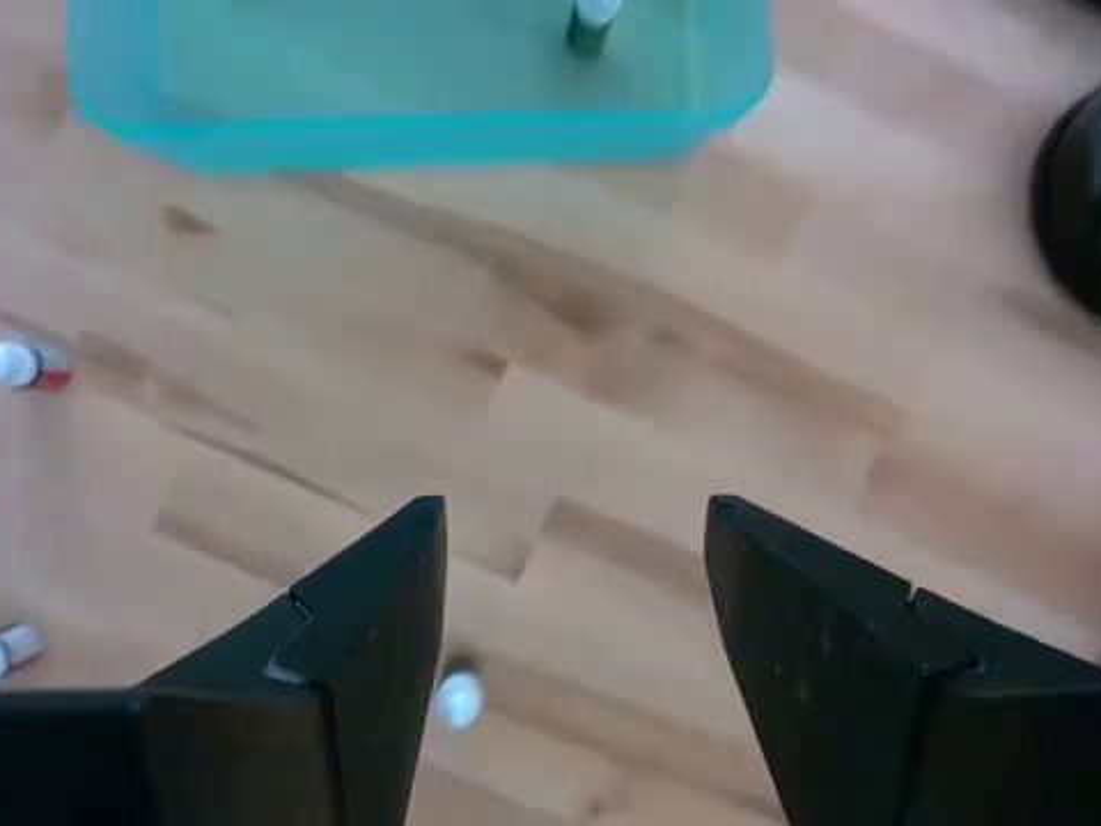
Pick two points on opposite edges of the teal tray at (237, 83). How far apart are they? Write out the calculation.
True size ≈ 25.2 cm
Edges: (72, 86), (767, 86)
Apparent size = 767 - 72 = 695 px
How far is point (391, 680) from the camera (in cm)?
7.2
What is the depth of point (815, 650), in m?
0.079
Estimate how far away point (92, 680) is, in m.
0.320
